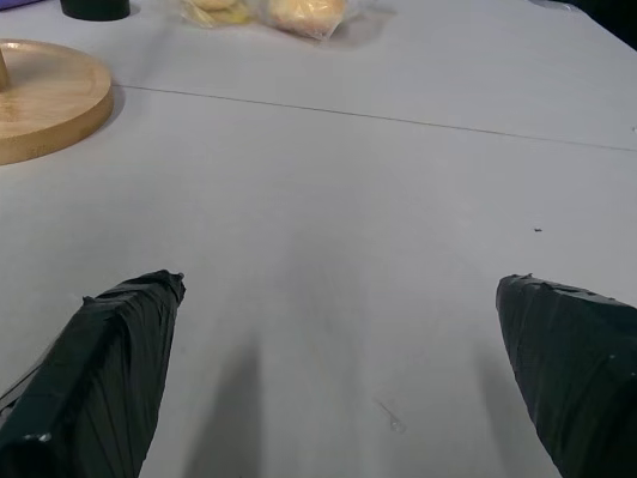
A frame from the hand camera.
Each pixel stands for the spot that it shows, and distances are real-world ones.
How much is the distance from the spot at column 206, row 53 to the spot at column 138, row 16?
0.096 meters.
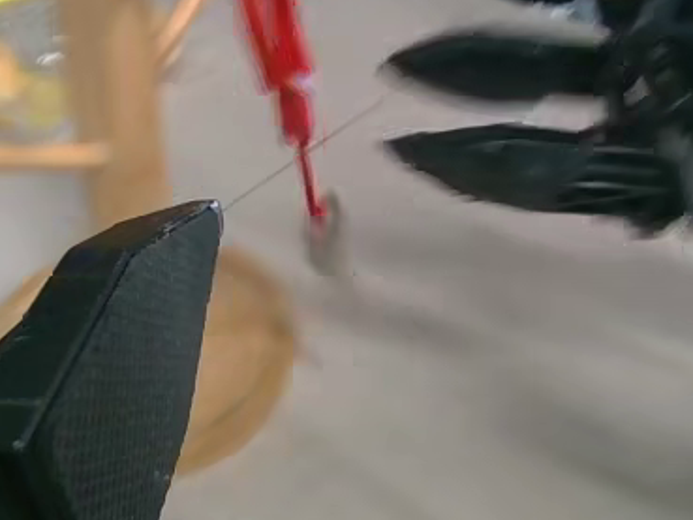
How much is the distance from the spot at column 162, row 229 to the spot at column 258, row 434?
0.227 meters.
